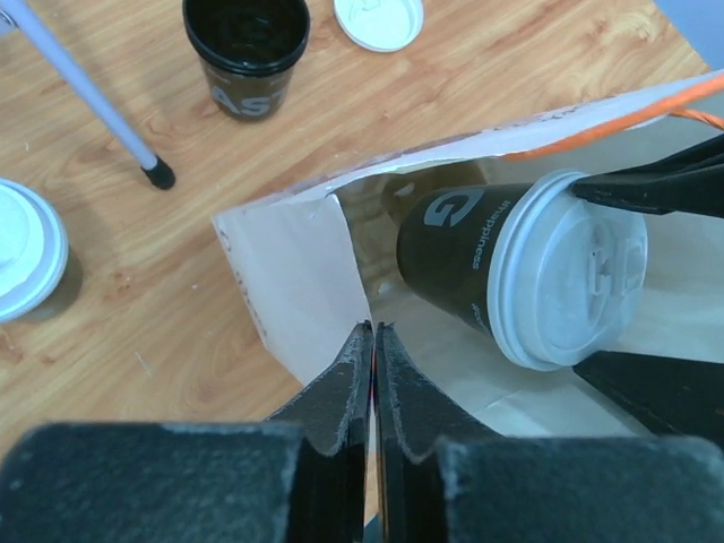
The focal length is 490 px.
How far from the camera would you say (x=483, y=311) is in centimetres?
20.2

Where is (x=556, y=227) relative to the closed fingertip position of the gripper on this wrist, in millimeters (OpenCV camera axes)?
(72, -36, 38)

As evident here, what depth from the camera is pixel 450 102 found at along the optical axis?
1.640ft

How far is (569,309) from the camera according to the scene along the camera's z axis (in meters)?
0.203

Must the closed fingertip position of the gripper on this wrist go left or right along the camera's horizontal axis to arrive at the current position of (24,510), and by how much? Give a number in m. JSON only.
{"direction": "left", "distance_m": 0.025}

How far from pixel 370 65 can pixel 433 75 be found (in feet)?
0.220

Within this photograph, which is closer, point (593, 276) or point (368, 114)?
point (593, 276)

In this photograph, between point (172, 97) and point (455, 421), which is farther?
point (172, 97)

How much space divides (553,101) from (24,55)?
0.506 m

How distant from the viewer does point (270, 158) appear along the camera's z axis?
443 mm

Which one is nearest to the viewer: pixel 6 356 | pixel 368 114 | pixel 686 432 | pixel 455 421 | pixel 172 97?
pixel 455 421

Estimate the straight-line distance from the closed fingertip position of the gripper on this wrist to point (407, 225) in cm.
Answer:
13.0

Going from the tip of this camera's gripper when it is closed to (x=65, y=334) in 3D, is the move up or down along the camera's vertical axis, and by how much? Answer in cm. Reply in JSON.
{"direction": "down", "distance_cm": 2.9}

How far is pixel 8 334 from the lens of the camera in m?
0.367

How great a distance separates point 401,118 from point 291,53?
0.158 metres

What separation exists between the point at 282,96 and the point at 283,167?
61mm

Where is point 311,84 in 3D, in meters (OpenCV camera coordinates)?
(-0.048, -0.179, 0.470)

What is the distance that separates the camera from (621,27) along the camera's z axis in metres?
0.581

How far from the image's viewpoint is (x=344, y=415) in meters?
0.080

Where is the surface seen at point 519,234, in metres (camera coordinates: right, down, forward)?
(0.061, -0.014, 0.186)

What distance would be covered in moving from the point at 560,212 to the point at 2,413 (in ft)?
1.293

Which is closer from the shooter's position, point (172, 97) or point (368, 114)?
point (172, 97)

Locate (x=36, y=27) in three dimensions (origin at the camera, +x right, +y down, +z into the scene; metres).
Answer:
(-0.187, -0.141, 0.287)

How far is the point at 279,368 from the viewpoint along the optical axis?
40.3 centimetres

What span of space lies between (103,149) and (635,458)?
46.1cm

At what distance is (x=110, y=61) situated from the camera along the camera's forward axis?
0.432m

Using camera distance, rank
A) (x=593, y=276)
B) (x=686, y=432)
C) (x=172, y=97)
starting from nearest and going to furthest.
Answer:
(x=686, y=432), (x=593, y=276), (x=172, y=97)
